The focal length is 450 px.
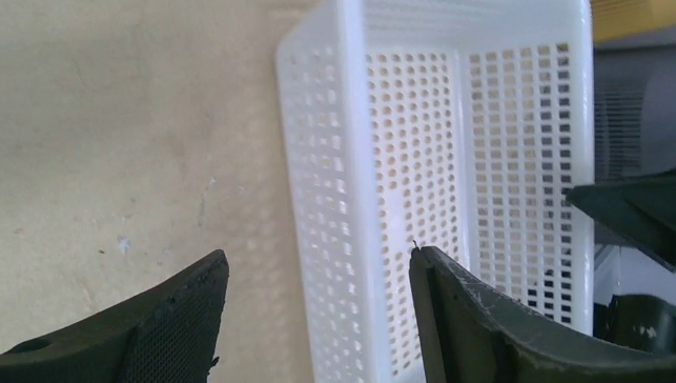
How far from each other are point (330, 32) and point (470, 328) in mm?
131

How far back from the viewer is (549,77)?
1.117 ft

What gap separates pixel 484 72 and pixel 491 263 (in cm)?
17.1

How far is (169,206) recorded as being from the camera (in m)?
0.237

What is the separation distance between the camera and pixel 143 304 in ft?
0.316

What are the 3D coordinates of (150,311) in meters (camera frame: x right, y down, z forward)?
(-0.037, 0.024, 0.090)

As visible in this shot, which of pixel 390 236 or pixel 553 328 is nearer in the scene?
pixel 553 328

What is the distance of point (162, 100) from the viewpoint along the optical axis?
0.230 m

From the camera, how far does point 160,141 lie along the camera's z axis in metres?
0.231

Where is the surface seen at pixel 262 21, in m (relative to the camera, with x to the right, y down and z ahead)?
(-0.045, -0.100, 0.265)

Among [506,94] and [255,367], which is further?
[506,94]

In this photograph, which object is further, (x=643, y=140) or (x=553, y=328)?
(x=643, y=140)

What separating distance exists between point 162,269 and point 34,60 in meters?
0.113

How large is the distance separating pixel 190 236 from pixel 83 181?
2.36 inches

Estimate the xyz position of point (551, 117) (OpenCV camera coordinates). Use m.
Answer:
(0.167, -0.058, 0.345)

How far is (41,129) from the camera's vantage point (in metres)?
0.196

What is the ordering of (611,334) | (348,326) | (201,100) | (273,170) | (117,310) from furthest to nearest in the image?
(611,334)
(273,170)
(201,100)
(348,326)
(117,310)

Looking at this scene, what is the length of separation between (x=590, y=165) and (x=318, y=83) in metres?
0.240

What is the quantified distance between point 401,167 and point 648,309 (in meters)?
0.333

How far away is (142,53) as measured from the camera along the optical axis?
221 mm

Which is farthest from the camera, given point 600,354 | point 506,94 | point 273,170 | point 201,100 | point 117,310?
point 506,94

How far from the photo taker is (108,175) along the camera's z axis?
0.216m

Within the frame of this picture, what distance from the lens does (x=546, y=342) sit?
0.074 metres
